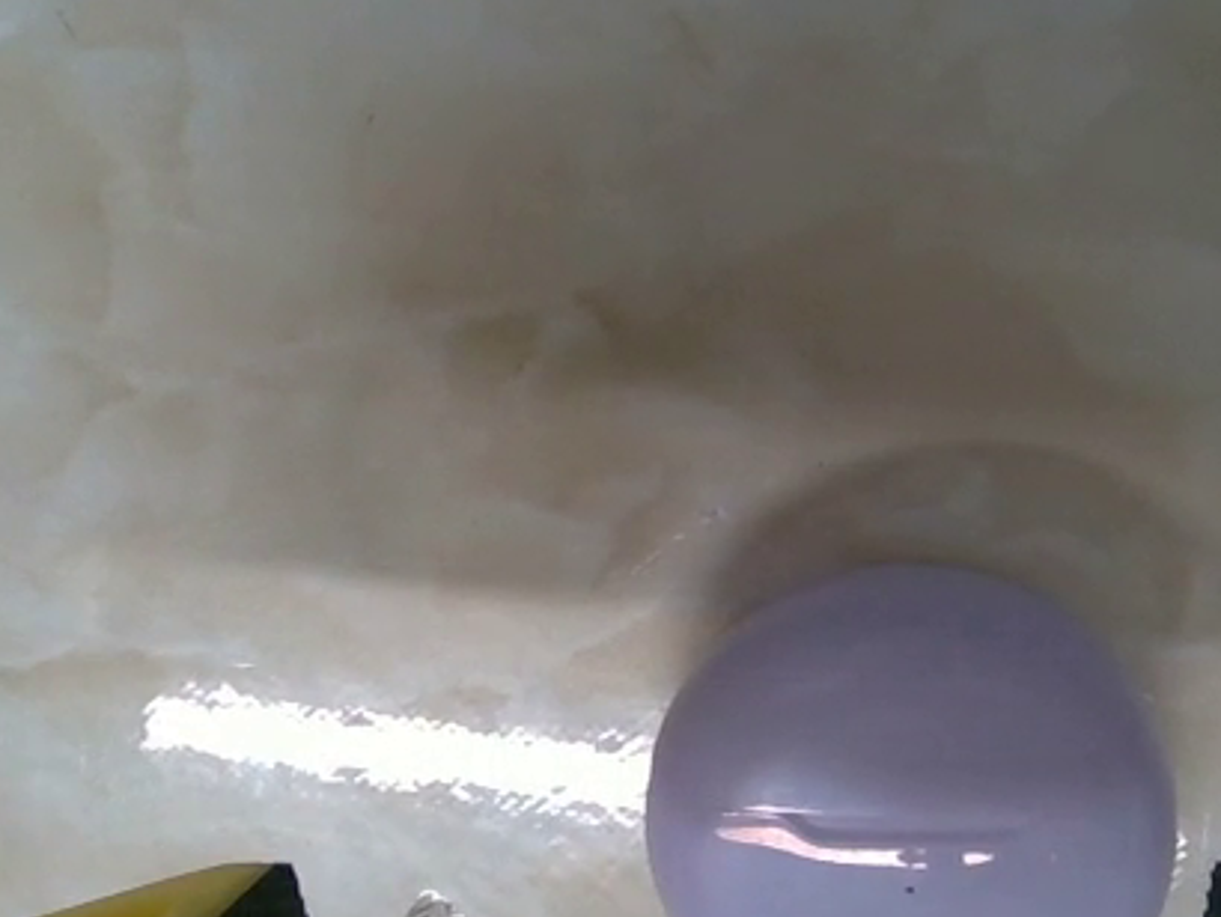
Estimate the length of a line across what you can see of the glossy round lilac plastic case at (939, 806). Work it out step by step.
Actual span ≈ 4.7 cm
Endpoints: (671, 914), (1147, 724)
Span in the image = √((1147 - 671)² + (914 - 724)²) = 513 px
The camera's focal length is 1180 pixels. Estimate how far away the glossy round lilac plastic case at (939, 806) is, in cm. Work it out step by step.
Distance = focal length × actual span / span in the image = 1180 × 4.7 / 513 = 10.8 cm
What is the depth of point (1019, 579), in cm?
11.6
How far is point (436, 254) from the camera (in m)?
0.111
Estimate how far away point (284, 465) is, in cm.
11.8
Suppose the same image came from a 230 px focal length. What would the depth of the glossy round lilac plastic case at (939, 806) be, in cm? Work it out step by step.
Distance = focal length × actual span / span in the image = 230 × 4.7 / 513 = 2.1 cm
